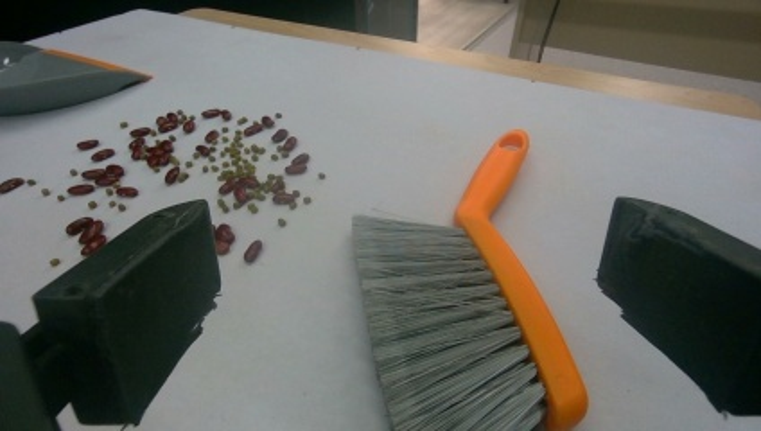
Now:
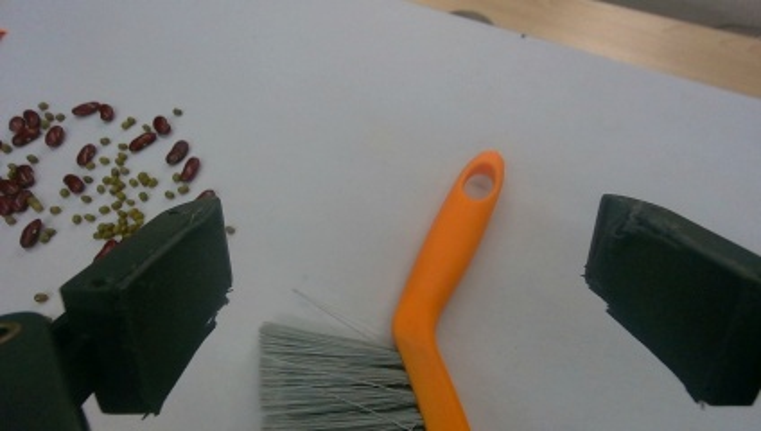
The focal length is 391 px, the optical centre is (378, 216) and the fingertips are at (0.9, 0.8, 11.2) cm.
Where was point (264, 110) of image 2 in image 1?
[343, 115]
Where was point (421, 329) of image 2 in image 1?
[480, 214]
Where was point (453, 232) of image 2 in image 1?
[496, 166]
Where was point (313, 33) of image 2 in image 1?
[377, 78]
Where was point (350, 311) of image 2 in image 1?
[420, 217]
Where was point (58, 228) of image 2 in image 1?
[191, 174]
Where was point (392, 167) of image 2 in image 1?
[442, 144]
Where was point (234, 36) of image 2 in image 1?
[318, 79]
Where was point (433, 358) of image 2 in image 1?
[492, 230]
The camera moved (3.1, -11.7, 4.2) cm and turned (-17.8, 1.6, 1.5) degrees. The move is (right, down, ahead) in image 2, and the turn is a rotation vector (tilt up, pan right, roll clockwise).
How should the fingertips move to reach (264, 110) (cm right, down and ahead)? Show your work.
In image 1: (343, 115)
Lens distortion: small
Corrected for the turn = (343, 115) rotated by (17.8, -1.6, -1.5) degrees = (321, -30)
Parallax in y = -30 - 110 = -140 px
Pixels from centre = -30 - 216 = -246 px
Depth = (focal length * move down - pixels from centre * move ahead) / parallax = (391 * (-11.7) - (-246) * 4.2) / (-140) = (-4574.7 - (-1033.2)) / (-140) = -3541.5 / (-140) = 25.3 cm
Right of the camera = (x - centre x) * depth / focal length = (264 - 378) * 25.3 / 391 = -7.4 cm
Down from the camera = (y - centre y) * depth / focal length = (110 - 216) * 25.3 / 391 = -6.9 cm
From the fingertips = (right, down, depth) - fingertips = (-7.4, -6.9, 25.3) - (0.9, 0.8, 11.2) = (-8.3, -7.7, 14.1) cm
Between the fingers? no
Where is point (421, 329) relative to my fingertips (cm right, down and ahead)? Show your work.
In image 1: (480, 214)
Lens distortion: small
Corrected for the turn = (480, 214) rotated by (17.8, -1.6, -1.5) degrees = (472, 86)
Parallax in y = 86 - 329 = -243 px
Pixels from centre = 86 - 216 = -130 px
Depth = (focal length * move down - pixels from centre * move ahead) / parallax = (391 * (-11.7) - (-130) * 4.2) / (-243) = (-4574.7 - (-546)) / (-243) = -4028.7 / (-243) = 16.6 cm
Right of the camera = (x - centre x) * depth / focal length = (421 - 378) * 16.6 / 391 = 1.8 cm
Down from the camera = (y - centre y) * depth / focal length = (329 - 216) * 16.6 / 391 = 4.8 cm
From the fingertips = (right, down, depth) - fingertips = (1.8, 4.8, 16.6) - (0.9, 0.8, 11.2) = (0.9, 4.0, 5.4) cm
Between the fingers? no
